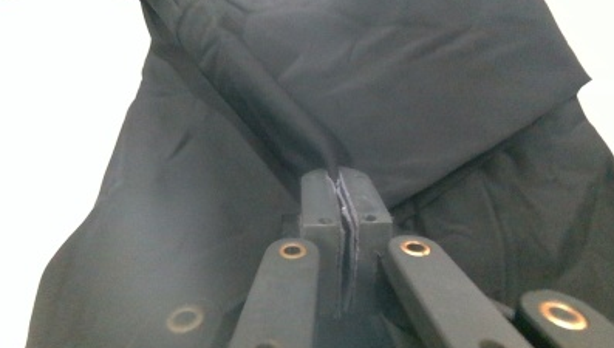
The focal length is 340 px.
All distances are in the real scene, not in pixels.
measured distance the point at <367, 252> to the point at <79, 183> ... 0.140 m
the point at <96, 141> depth from viewpoint ... 0.165 m
extra depth of the point at <501, 115> over the point at <367, 252> ... 0.068 m
the point at <104, 90> distance from lens ... 0.184 m
